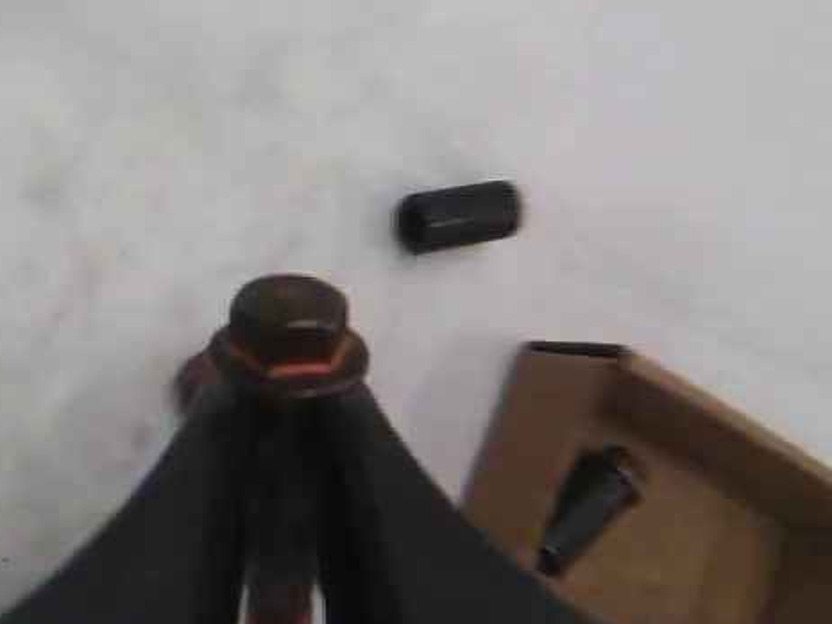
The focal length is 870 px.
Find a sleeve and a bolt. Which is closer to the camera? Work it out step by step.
Sleeve: at (458, 217), depth ≈ 24.2 cm
Bolt: at (288, 328), depth ≈ 10.0 cm
Depths: 10.0 < 24.2
Answer: bolt
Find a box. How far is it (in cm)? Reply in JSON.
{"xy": [519, 465], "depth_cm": 24.7}
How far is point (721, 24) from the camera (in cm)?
31.3
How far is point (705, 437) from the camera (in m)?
0.271
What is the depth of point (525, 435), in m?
0.252
